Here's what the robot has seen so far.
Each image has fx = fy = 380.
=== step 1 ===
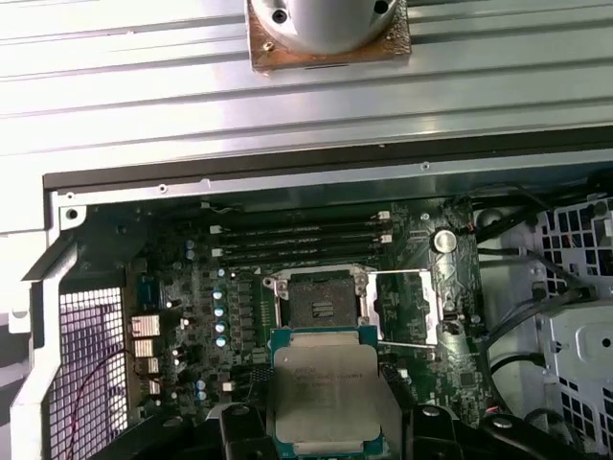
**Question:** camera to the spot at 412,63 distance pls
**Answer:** 0.376 metres

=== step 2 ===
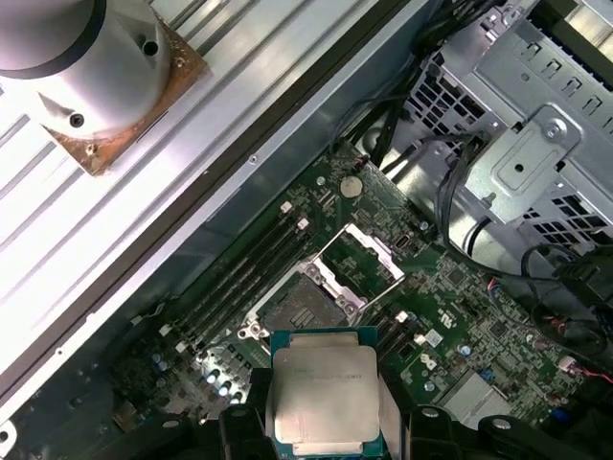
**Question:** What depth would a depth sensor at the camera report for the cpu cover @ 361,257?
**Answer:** 0.339 metres

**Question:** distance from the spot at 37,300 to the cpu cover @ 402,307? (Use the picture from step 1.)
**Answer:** 0.271 metres

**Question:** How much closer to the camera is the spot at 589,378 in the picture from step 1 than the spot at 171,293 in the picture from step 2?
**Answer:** 0.081 metres

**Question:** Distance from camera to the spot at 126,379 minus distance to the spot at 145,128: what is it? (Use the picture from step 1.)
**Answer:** -0.077 metres

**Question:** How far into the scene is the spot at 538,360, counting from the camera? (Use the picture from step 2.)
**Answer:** 0.331 metres

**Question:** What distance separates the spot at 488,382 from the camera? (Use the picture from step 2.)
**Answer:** 0.329 metres

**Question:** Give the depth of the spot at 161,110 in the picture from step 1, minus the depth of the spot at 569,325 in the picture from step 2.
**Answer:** 0.063 metres

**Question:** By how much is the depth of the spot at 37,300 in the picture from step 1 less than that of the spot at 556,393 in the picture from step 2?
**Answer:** 0.115 metres

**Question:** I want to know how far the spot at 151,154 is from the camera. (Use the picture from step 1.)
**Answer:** 0.379 metres

